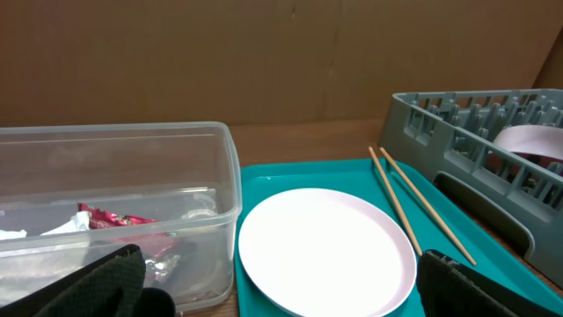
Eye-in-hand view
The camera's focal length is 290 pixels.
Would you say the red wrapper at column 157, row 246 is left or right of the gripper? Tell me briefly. Left, judging by the image.
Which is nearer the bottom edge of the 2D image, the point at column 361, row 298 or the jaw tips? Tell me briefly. The point at column 361, row 298 is closer to the bottom edge than the jaw tips.
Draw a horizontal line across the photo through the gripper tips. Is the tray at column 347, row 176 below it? No.
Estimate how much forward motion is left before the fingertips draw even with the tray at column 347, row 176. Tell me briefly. The tray at column 347, row 176: 33.2 cm.
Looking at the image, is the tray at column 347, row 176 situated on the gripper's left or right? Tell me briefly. Going by the photo, right.
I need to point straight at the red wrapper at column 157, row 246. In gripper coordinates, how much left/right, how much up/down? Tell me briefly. It's 8.9 cm left and 7.2 cm down.
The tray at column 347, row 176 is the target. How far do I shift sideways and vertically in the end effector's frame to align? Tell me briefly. Move 10.4 cm right and 15.5 cm down.
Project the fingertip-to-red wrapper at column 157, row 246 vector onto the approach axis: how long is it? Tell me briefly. 8.4 cm more.
